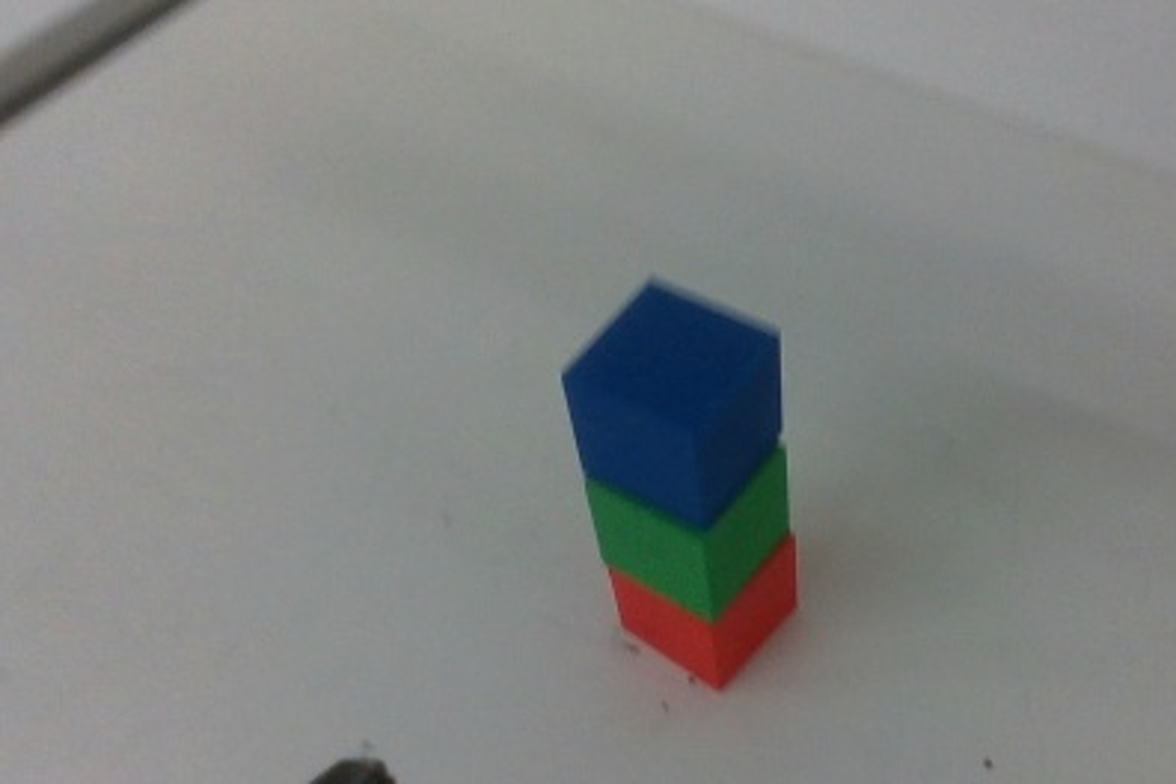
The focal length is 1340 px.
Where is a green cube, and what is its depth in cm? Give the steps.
Location: (693, 565)
Edge pixels: (604, 557), (788, 525)
Size in the image = √((788 − 604)² + (557 − 525)²) = 187 px
Physical size ≈ 6.8 cm
Distance from the camera = focal length × physical size / size in the image = 1340 × 6.8 / 187 = 48.7 cm
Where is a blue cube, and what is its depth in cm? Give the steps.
Location: (672, 381)
Edge pixels: (580, 356), (773, 447)
Size in the image = √((773 − 580)² + (447 − 356)²) = 213 px
Physical size ≈ 7.0 cm
Distance from the camera = focal length × physical size / size in the image = 1340 × 7.0 / 213 = 44.0 cm
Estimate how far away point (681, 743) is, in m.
0.504
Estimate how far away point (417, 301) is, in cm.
63.2
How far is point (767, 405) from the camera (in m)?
0.428
